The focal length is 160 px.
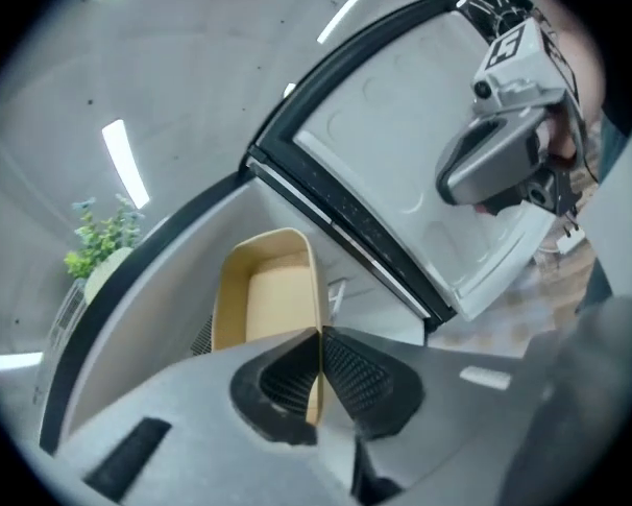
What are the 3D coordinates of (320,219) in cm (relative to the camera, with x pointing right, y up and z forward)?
(0.6, 4.2, 19.5)

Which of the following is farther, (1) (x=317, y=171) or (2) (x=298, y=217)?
(2) (x=298, y=217)

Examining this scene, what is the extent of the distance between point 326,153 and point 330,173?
0.070 feet

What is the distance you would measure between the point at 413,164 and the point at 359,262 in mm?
148

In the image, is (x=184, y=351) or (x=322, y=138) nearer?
(x=322, y=138)

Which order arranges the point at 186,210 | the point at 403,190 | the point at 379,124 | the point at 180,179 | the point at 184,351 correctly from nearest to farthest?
the point at 186,210 → the point at 379,124 → the point at 403,190 → the point at 184,351 → the point at 180,179

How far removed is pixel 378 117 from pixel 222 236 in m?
0.232

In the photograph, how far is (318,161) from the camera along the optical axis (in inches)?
5.89

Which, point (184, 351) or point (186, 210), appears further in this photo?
point (184, 351)

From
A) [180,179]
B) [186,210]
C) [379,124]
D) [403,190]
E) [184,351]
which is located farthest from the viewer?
[180,179]

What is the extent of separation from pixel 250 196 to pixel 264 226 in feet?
0.164

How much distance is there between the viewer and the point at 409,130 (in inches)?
5.58

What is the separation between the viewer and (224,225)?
0.171 m

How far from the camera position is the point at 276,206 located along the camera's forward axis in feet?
0.639

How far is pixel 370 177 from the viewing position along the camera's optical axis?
0.168 metres

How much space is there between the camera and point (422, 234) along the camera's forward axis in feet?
0.620

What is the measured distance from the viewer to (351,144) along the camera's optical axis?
0.155m

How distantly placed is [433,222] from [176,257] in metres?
0.295

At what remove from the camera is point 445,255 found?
0.650 feet

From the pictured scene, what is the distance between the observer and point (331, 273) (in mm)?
251

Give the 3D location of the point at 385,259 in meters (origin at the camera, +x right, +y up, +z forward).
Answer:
(0.094, -0.008, 0.204)

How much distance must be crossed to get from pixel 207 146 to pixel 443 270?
170.18 inches

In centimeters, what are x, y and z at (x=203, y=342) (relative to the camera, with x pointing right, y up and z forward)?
(-20.7, -16.7, 23.1)
